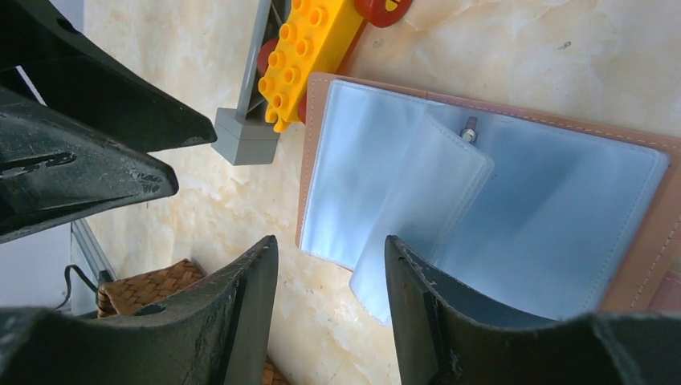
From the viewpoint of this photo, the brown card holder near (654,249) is 112 millimetres away.
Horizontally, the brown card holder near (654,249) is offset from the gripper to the right.
